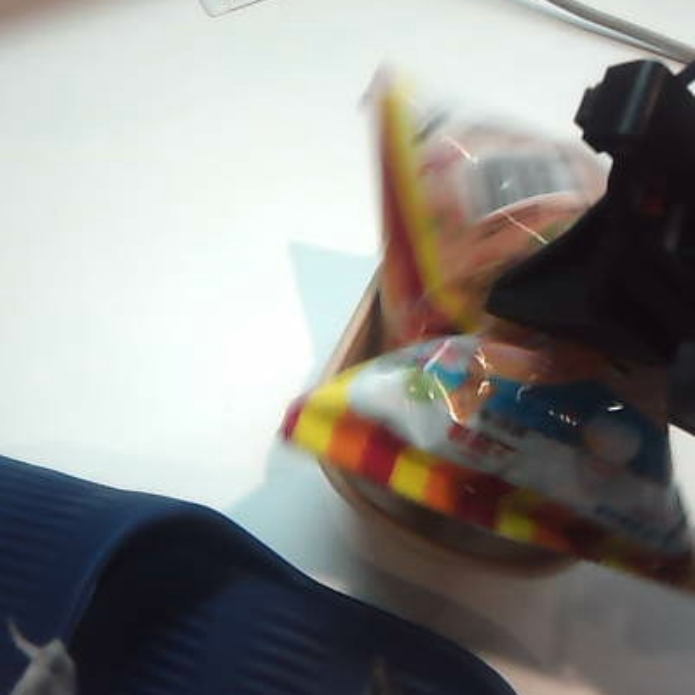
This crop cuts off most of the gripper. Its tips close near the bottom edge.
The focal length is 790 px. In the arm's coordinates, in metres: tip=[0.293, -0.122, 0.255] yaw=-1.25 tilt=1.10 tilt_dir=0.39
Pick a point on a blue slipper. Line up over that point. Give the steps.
Blue slipper: pixel (157, 634)
Where the gripper would land: below the picture
Error right in the picture ≈ -0.064 m
Error up in the picture ≈ 0.060 m
Picture right, in the arm's axes = (cos(yaw), sin(yaw)) = (cos(-1.25), sin(-1.25)) = (0.315, -0.949)
Picture up, in the arm's axes = (-sin(yaw), cos(yaw)) = (0.949, 0.315)
Move = error right × picture right + error up × picture up = -0.064 × (0.315, -0.949) + 0.060 × (0.949, 0.315) = (0.037, 0.080) m
Goal = tip + move = (0.293, -0.122) + (0.037, 0.080) = (0.330, -0.042) m
Distance to move = √(0.037² + 0.080²) = 0.088 m
Lined up to begin with (within 0.02 m)? 0.088 ≥ 0.02, so no
